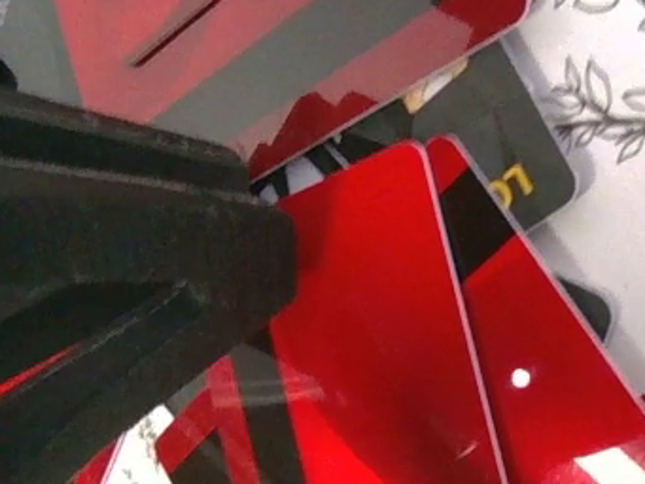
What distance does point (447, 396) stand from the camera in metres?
0.108

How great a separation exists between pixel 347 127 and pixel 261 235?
0.068 ft

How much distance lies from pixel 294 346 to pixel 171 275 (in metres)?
0.030

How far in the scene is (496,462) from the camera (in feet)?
0.338

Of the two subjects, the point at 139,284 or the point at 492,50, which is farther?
the point at 139,284

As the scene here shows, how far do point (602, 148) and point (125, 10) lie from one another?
89 millimetres

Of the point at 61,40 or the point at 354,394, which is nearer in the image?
the point at 354,394

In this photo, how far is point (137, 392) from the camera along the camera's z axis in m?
0.107

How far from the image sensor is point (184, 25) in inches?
5.46

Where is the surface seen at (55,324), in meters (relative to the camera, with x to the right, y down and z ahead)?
(-0.038, 0.012, 0.126)

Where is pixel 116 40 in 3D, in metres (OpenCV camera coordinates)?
(-0.034, -0.034, 0.151)

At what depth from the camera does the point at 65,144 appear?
0.112 m

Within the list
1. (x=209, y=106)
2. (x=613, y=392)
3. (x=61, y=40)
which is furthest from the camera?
(x=61, y=40)

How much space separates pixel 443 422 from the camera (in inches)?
4.26

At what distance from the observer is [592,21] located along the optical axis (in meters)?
0.095

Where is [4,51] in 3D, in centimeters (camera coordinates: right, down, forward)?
(-6.1, -3.7, 17.6)

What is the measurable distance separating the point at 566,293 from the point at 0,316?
7.9 cm

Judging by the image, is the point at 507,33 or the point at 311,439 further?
the point at 311,439

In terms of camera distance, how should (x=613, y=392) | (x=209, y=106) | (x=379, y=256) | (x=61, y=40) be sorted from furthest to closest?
(x=61, y=40)
(x=209, y=106)
(x=379, y=256)
(x=613, y=392)

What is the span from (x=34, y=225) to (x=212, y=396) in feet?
0.197

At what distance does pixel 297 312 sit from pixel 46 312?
0.118 feet

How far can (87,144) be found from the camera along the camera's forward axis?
0.114 m

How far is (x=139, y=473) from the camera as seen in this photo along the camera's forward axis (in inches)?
6.56
